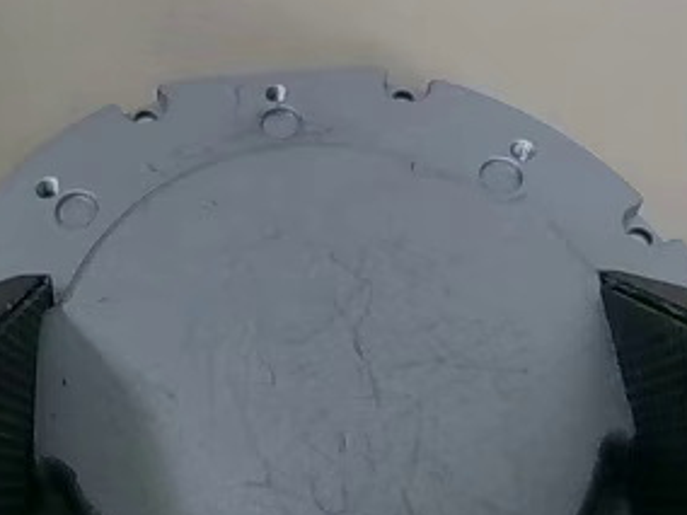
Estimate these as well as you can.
### Please tell me the depth of the surface at [95, 301] as seen from the camera.
a: 0.093 m
b: 0.167 m
a: 0.093 m

### What's the camera's distance to the lid near [327, 397]?
a: 0.089 m
b: 0.305 m
c: 0.048 m
d: 0.165 m
a: 0.089 m

### Depth of the surface at [301, 151] from the viewer?
a: 0.062 m
b: 0.103 m
b: 0.103 m

### How far is the surface at [284, 308] from the lid near [327, 397]?
0.010 m

